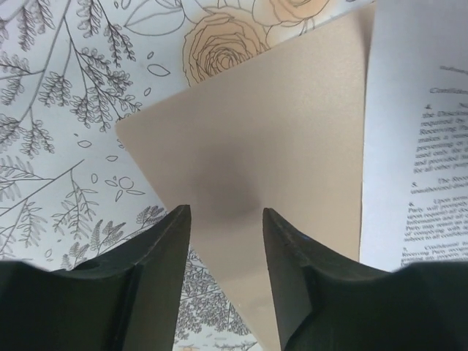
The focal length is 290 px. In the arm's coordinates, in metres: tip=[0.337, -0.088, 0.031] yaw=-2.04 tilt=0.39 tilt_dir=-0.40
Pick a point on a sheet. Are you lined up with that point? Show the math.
Sheet: at (414, 188)
Where the gripper would land: (226, 199)
Gap right in the picture ~ 0.100 m
Gap up in the picture ~ 0.011 m
Picture right, in the arm's axes = (cos(yaw), sin(yaw)) = (cos(-2.04), sin(-2.04)) = (-0.452, -0.892)
Picture up, in the arm's axes = (-sin(yaw), cos(yaw)) = (0.892, -0.452)
Move = gap right * picture right + gap up * picture up = 0.100 * (-0.452, -0.892) + 0.011 * (0.892, -0.452) = (-0.035, -0.094) m
New position = tip + move = (0.337, -0.088) + (-0.035, -0.094) = (0.302, -0.182) m
Distance to move = sqrt((-0.035)**2 + (-0.094)**2) = 0.100 m
Lined up (within 0.02 m)? 0.100 >= 0.02, so no
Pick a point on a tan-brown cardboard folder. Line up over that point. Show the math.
Tan-brown cardboard folder: at (265, 134)
Where the gripper would land: (226, 199)
Gap right in the picture ~ 0.019 m
Gap up in the picture ~ 0.039 m
Picture right, in the arm's axes = (cos(yaw), sin(yaw)) = (cos(-2.04), sin(-2.04)) = (-0.452, -0.892)
Picture up, in the arm's axes = (-sin(yaw), cos(yaw)) = (0.892, -0.452)
Move = gap right * picture right + gap up * picture up = 0.019 * (-0.452, -0.892) + 0.039 * (0.892, -0.452) = (0.026, -0.035) m
New position = tip + move = (0.337, -0.088) + (0.026, -0.035) = (0.363, -0.123) m
Distance to move = sqrt(0.026**2 + (-0.035)**2) = 0.044 m
Already lined up (within 0.02 m)? 0.044 >= 0.02, so no
